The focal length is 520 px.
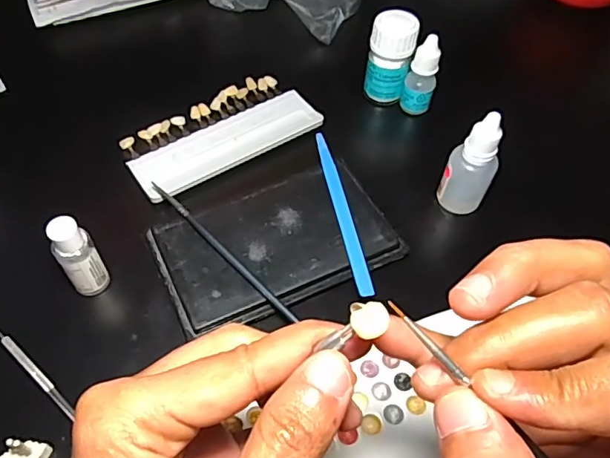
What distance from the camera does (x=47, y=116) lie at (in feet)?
1.661

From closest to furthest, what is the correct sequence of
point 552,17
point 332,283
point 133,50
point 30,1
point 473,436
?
point 473,436 < point 332,283 < point 30,1 < point 133,50 < point 552,17

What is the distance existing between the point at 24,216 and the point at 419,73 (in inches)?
15.38

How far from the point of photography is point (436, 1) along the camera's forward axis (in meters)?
0.663

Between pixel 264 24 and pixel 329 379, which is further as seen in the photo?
pixel 264 24

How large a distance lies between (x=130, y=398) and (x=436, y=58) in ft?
1.114

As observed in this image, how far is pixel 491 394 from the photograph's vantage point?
0.140 m

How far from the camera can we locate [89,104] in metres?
0.525

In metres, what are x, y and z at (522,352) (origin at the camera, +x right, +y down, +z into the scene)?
(0.060, 0.035, 0.148)

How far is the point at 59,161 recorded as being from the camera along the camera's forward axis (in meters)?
0.519

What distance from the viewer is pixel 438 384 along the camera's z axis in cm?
15.2

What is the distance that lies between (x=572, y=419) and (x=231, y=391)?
0.091 metres

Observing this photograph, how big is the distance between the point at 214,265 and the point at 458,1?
50.0 centimetres

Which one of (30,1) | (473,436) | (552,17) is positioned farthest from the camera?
(552,17)

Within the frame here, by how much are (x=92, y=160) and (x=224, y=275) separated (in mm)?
293

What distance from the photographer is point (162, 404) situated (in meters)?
0.148

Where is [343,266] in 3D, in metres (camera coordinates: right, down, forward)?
(0.023, 0.025, 0.334)

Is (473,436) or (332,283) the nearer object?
(473,436)

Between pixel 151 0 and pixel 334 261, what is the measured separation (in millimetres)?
346

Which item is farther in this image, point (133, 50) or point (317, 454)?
point (133, 50)

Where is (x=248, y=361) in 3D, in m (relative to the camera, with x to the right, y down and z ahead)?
(-0.018, 0.041, 0.158)

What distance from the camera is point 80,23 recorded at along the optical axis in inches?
19.44

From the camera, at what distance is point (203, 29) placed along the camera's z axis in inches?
21.16
